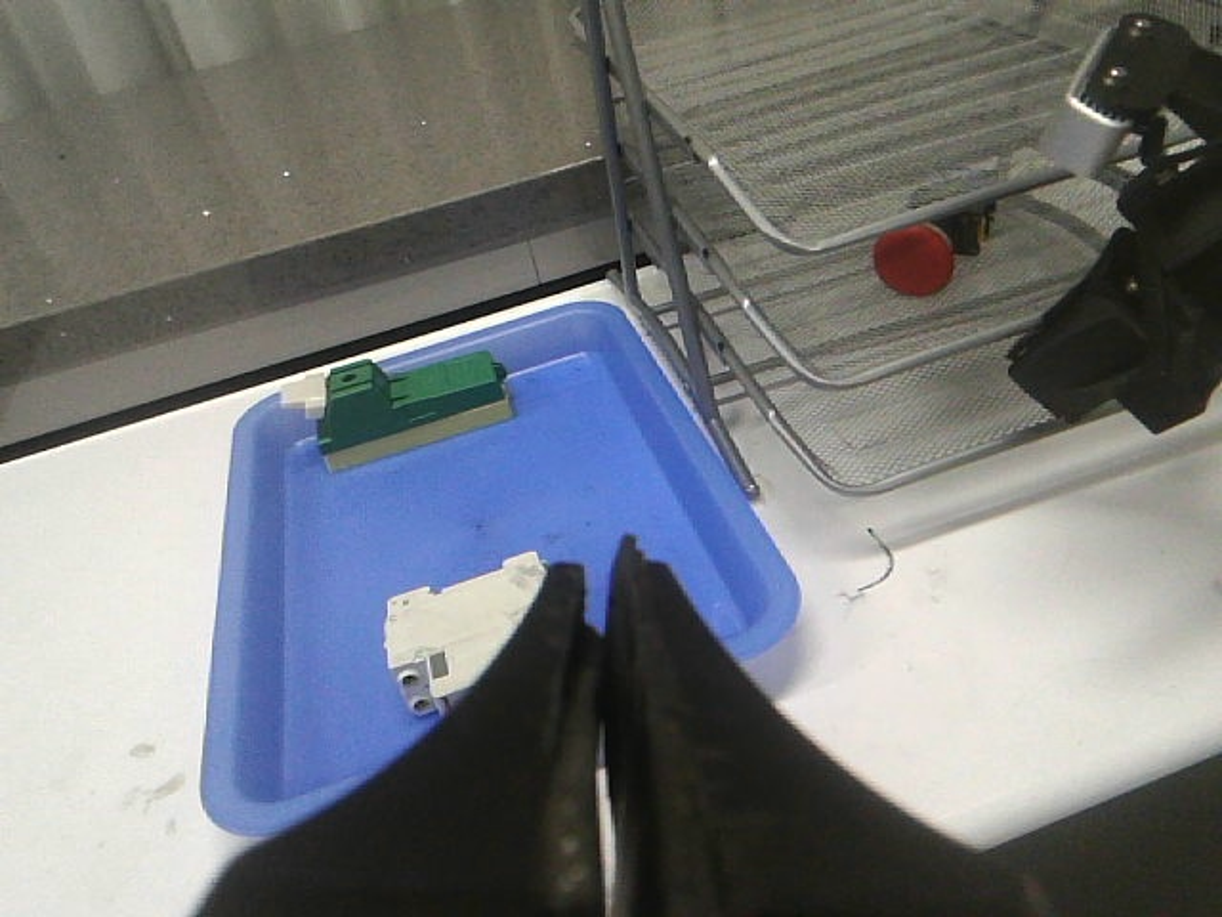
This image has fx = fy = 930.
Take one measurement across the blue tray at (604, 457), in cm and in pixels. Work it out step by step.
Physical span ≈ 25.7 cm
Opposite edges: (214, 636), (713, 451)
Apparent span = sqrt((713 - 214)^2 + (636 - 451)^2) = 532 px
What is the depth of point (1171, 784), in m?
0.348
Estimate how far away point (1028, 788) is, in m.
0.344
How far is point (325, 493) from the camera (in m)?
0.563
